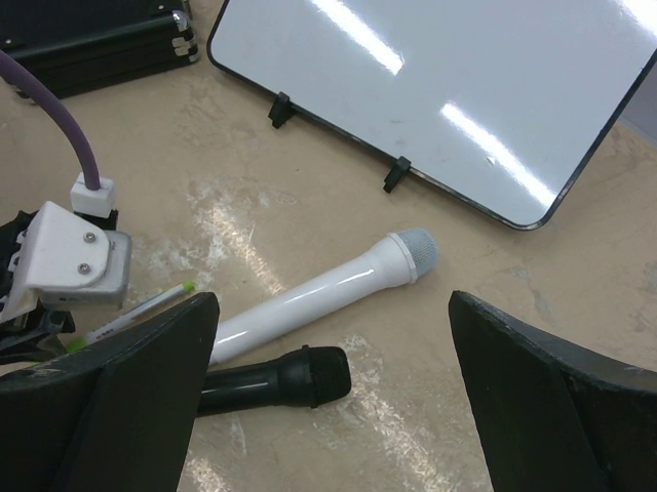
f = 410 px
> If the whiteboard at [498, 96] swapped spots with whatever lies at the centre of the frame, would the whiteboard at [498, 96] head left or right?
Left
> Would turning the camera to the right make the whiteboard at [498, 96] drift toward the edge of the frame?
No
